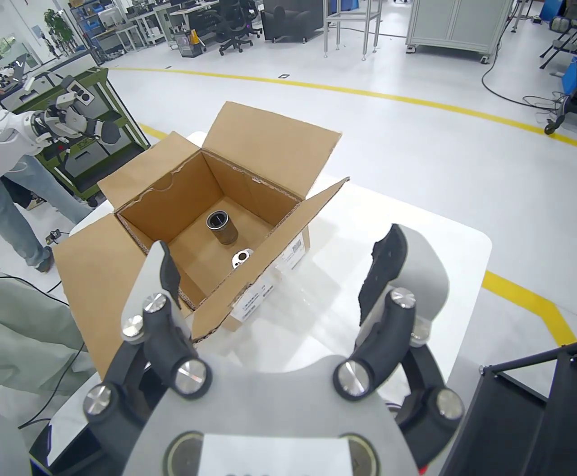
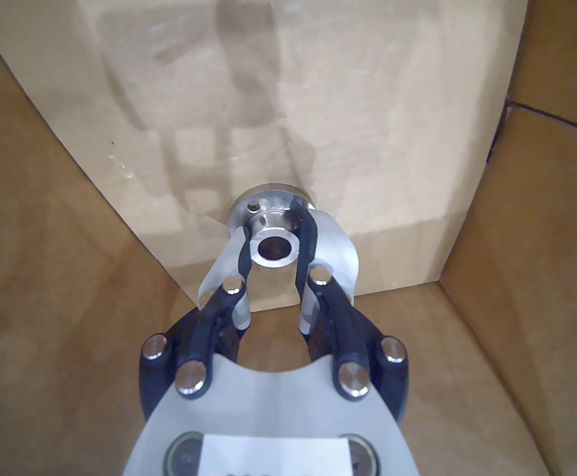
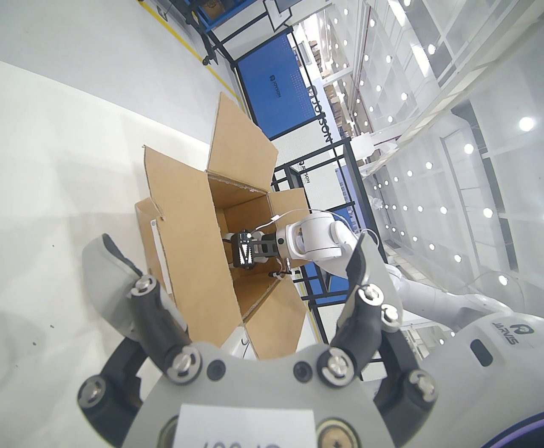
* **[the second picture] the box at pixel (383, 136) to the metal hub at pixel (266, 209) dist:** 7 cm
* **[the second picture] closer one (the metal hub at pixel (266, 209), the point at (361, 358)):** the point at (361, 358)
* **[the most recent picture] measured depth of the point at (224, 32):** 260 cm
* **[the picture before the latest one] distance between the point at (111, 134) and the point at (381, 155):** 13 cm
